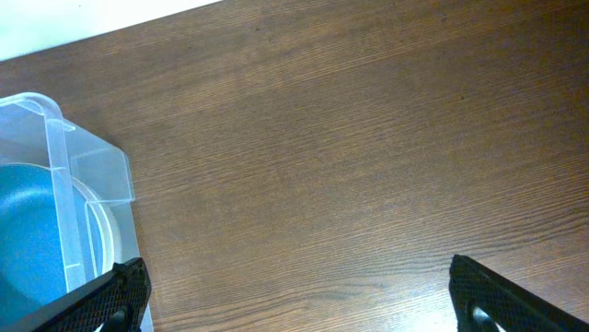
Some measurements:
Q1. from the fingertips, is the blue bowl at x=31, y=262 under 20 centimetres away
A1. Nope

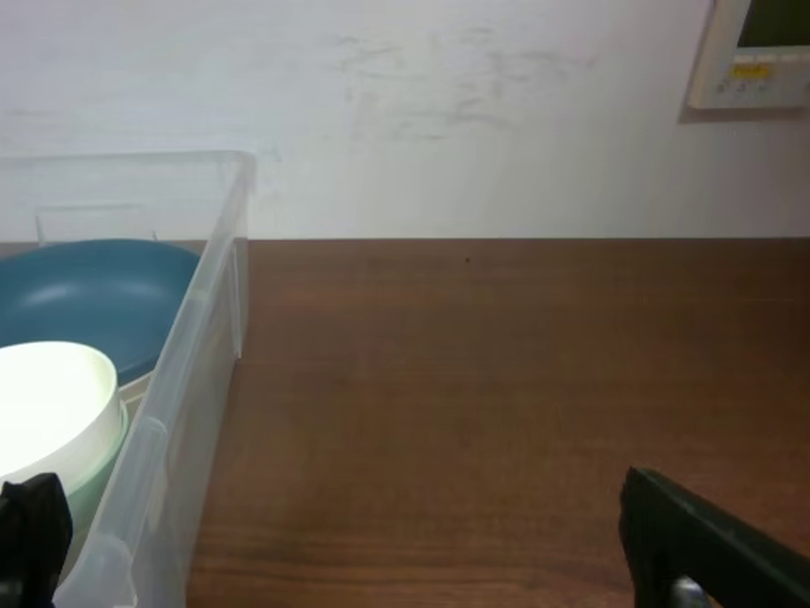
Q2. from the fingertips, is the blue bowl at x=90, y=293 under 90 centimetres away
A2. Yep

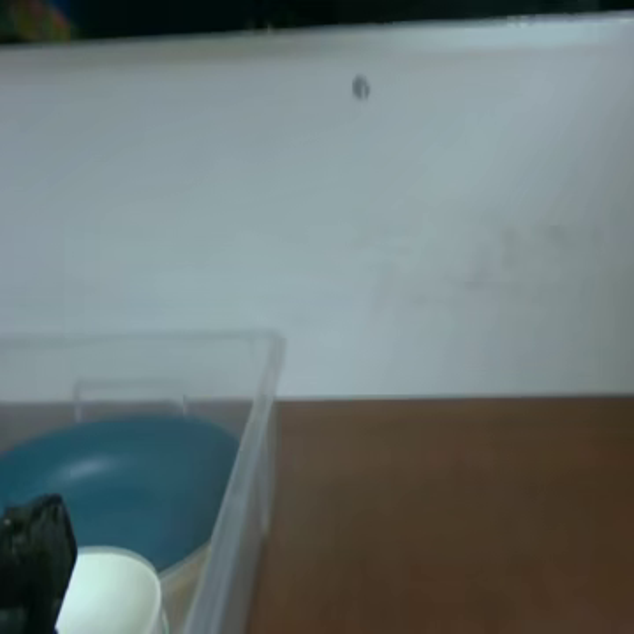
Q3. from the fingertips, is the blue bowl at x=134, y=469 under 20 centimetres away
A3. Nope

